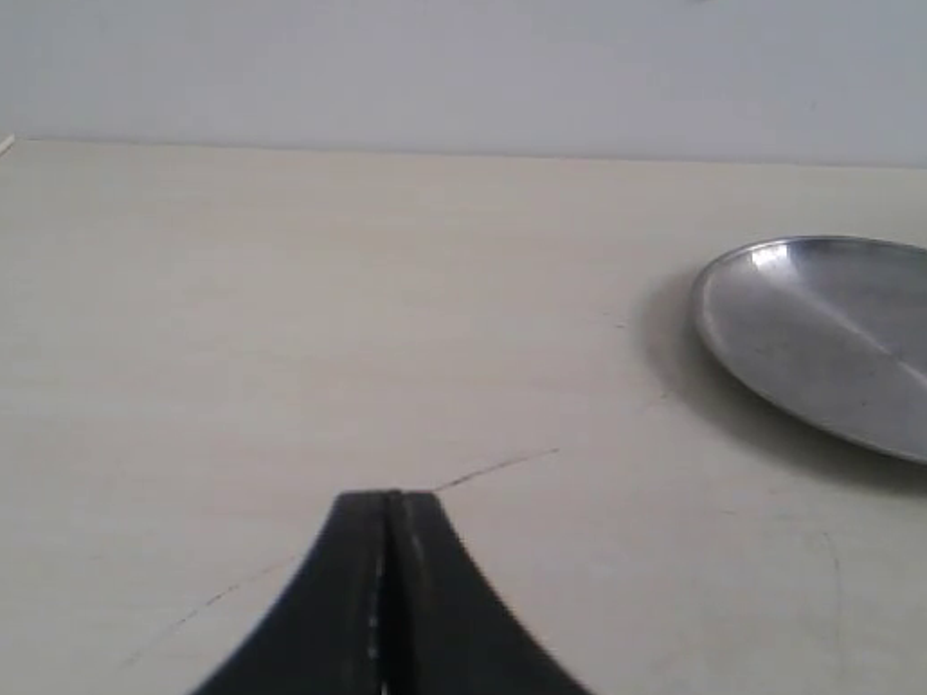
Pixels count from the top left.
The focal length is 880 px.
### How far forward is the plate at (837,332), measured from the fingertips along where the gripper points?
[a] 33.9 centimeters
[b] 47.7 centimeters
a

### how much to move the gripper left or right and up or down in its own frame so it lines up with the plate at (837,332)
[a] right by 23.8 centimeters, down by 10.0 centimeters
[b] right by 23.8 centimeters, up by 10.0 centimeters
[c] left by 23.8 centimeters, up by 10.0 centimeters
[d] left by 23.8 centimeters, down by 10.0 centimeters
a

